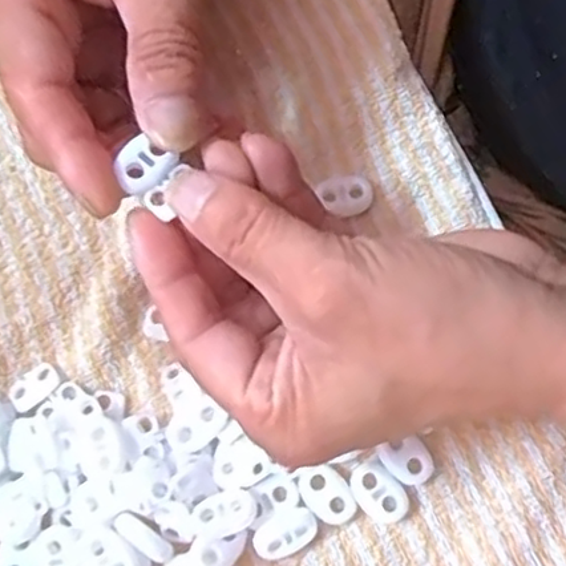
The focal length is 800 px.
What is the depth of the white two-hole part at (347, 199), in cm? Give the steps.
Edges: (315, 194), (374, 194)
True size ≈ 2.2 cm
Size in pixels = 374 − 315 = 59 px
Depth = focal length × true size / size in pixels = 800 × 2.2 / 59 = 29.8 cm
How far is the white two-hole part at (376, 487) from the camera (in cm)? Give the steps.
Edges: (353, 469), (403, 518)
True size ≈ 2.5 cm
Size in pixels = √((403 − 353)² + (518 − 469)²) = 70 px
Depth = focal length × true size / size in pixels = 800 × 2.5 / 70 = 28.6 cm
